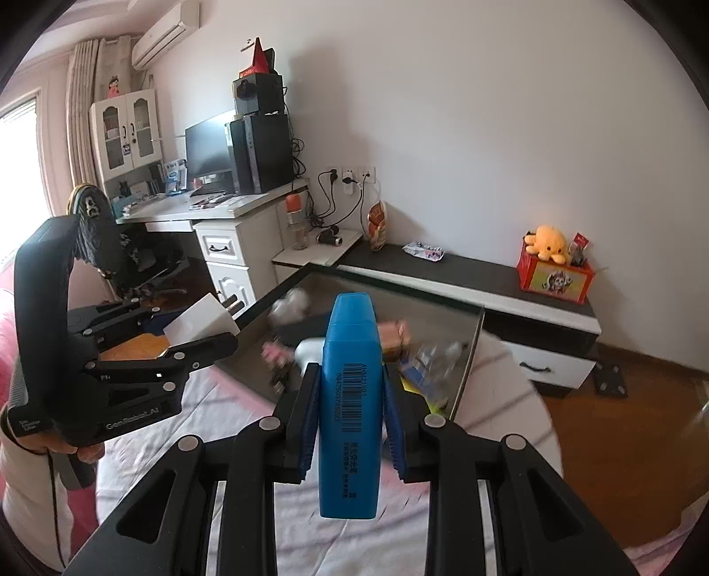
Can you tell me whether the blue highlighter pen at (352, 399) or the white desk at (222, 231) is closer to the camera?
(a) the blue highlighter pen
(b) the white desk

(a)

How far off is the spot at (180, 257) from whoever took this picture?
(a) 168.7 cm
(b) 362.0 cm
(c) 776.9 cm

(a)

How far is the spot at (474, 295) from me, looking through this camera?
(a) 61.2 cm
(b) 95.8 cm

(b)

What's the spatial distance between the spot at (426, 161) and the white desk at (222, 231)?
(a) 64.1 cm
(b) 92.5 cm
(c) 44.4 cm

(b)

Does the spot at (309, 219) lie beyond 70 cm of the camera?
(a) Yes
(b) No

(a)

